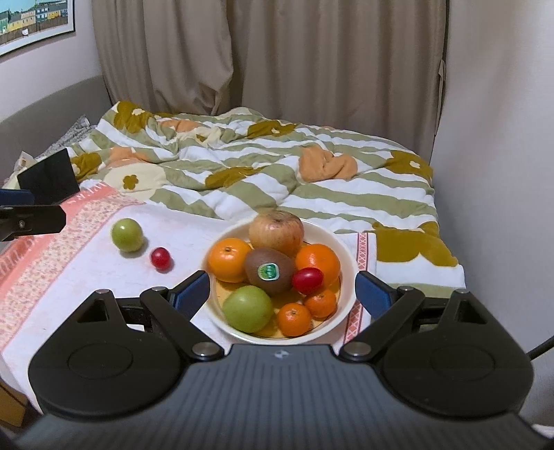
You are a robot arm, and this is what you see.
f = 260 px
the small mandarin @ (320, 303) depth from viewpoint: 10.8 inches
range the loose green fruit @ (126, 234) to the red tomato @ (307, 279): 10.9 inches
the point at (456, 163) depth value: 34.1 inches
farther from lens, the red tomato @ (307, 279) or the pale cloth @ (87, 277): The pale cloth
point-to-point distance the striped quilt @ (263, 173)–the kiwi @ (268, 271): 22.6 inches
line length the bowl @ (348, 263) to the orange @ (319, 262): 1.8 inches
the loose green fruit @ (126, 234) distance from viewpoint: 13.6 inches
